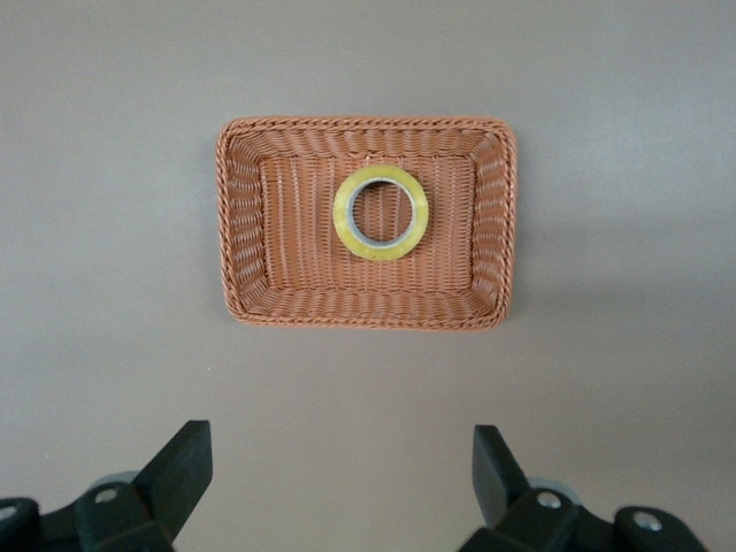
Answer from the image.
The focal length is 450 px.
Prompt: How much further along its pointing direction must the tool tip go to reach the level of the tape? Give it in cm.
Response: 41.0 centimeters

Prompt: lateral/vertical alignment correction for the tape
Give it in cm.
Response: 2.2 centimeters to the right, then 11.2 centimeters up

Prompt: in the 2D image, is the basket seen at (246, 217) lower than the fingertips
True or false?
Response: False

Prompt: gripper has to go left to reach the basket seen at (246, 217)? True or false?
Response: True

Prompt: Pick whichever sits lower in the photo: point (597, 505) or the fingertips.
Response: Point (597, 505)

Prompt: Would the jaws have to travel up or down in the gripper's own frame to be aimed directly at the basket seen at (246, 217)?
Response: Up

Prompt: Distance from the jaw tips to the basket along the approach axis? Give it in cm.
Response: 40.1 centimeters

